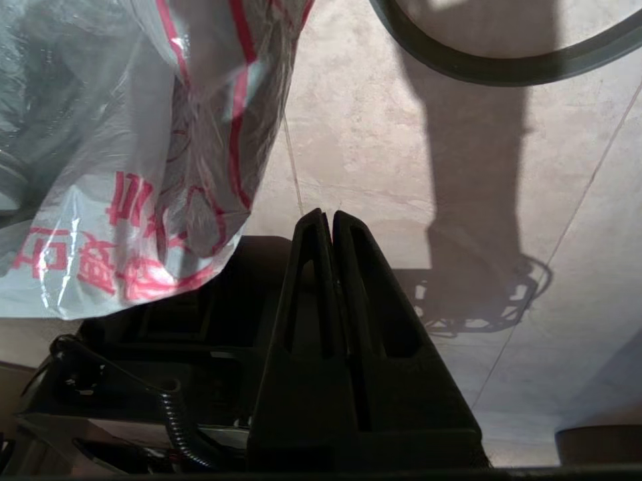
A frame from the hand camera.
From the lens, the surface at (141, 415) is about 15.3 inches away.
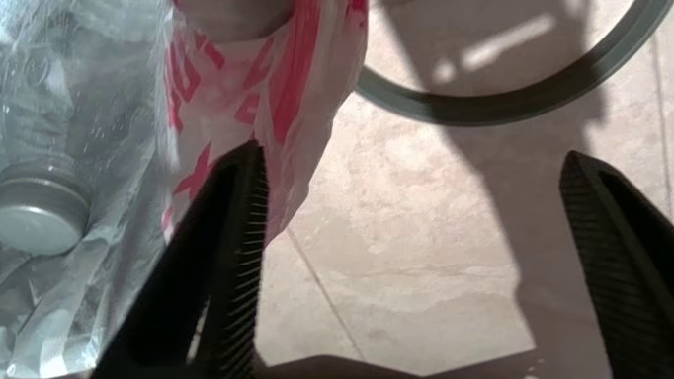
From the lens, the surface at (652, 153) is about 19.1 inches away.
